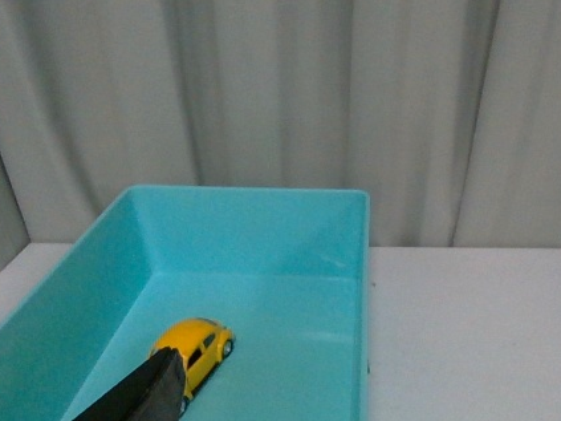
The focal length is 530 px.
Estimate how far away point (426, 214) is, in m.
0.55
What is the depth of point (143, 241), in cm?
54.0
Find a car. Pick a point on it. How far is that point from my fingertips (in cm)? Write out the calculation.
Where the fingertips would meet: pixel (386, 351), depth ~ 10.2 cm
Car: pixel (203, 341), depth ~ 41.3 cm
Ahead = object depth - fingertip depth = 41.3 - 10.2 = 31.1 cm
Right of the fingertips ~ -11.6 cm
Down from the fingertips ~ 5.8 cm
Straight-line distance = sqrt(ahead**2 + right**2 + down**2) = sqrt(31.1**2 + (-11.6)**2 + 5.8**2) = 33.7 cm
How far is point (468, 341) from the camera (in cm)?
48.5
